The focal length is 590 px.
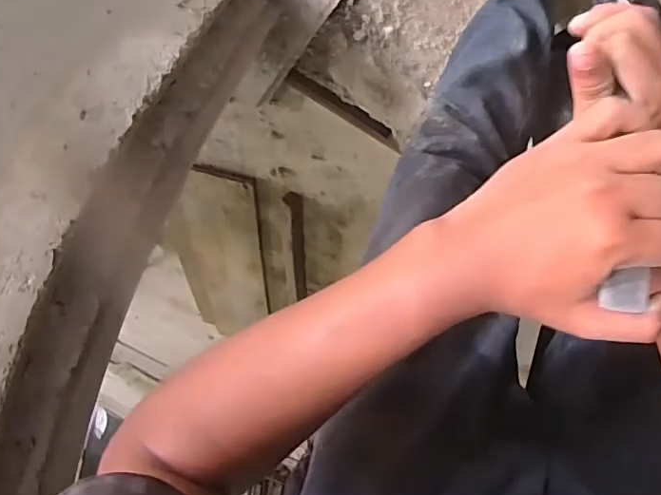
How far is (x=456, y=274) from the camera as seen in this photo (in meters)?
0.287

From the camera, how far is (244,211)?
1.463m

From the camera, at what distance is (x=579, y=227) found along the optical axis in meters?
0.240

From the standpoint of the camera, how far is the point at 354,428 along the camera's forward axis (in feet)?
1.482

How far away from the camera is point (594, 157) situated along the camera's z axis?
24.2 centimetres

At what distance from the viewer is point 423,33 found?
3.101 feet

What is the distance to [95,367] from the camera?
2.021ft

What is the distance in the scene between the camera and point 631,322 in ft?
0.822

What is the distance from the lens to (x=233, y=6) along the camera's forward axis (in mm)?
820
